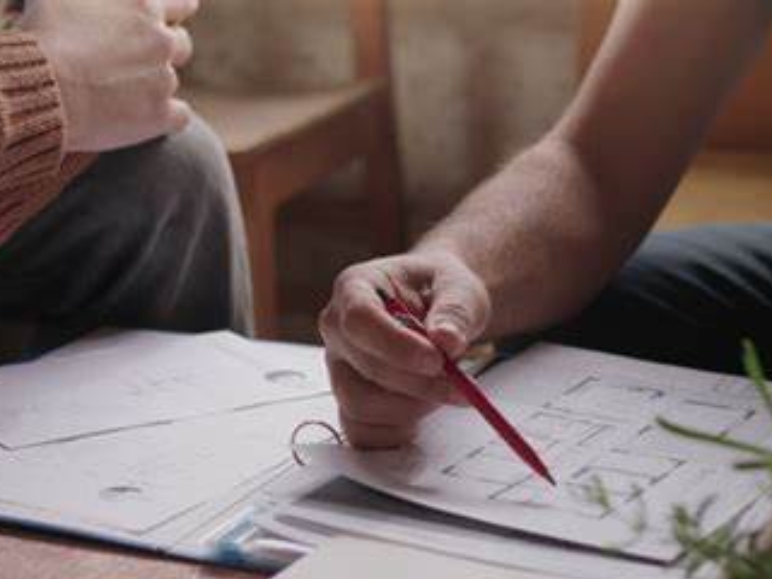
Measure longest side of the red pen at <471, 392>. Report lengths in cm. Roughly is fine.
Roughly 13 centimeters.
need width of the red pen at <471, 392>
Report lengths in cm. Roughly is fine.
Roughly 1 centimeter.
